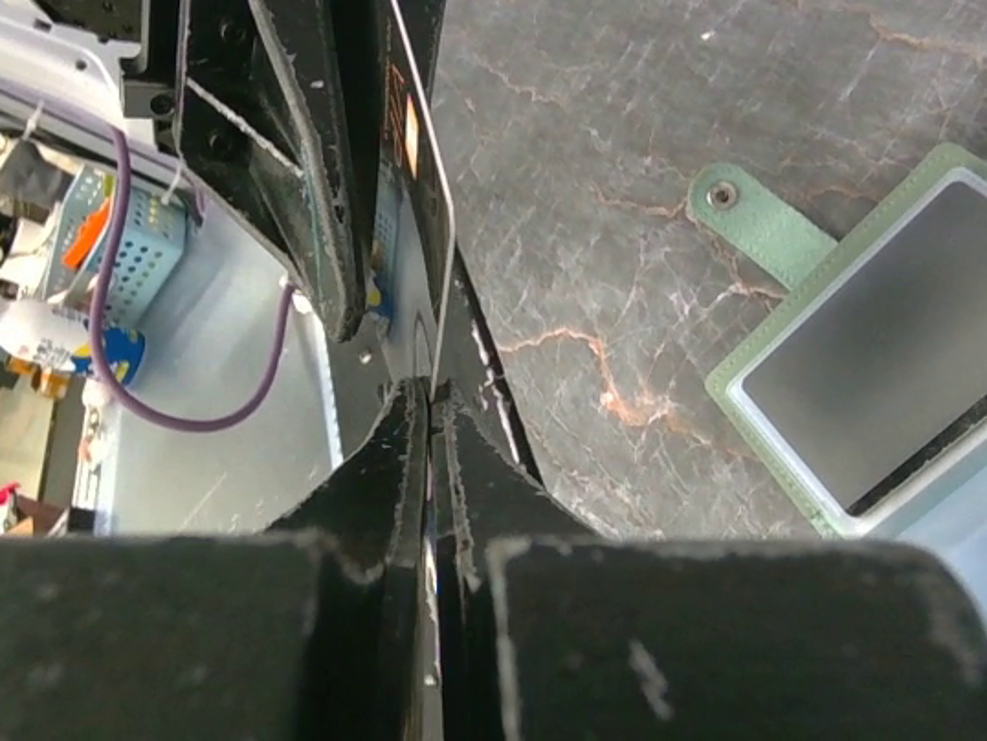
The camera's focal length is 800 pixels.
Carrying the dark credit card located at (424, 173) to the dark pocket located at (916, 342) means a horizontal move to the right in the frame.
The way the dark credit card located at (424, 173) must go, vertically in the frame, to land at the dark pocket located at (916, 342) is down.
